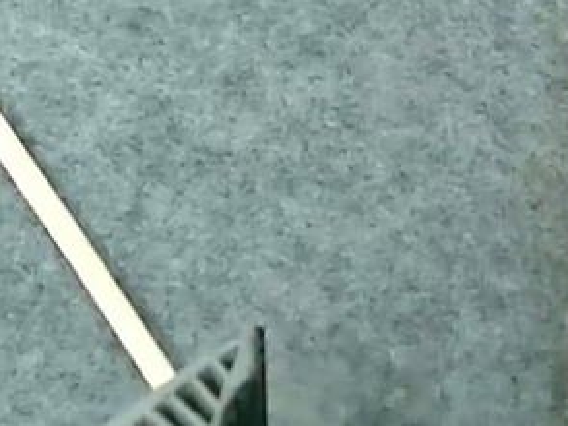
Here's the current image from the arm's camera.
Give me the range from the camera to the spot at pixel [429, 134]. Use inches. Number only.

8.0

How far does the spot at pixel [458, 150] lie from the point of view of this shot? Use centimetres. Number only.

20.2

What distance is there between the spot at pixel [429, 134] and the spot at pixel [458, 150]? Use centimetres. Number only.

0.8

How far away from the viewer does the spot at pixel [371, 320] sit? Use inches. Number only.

7.3

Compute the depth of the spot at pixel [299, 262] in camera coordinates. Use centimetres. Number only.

18.9

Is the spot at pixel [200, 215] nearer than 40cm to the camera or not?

yes

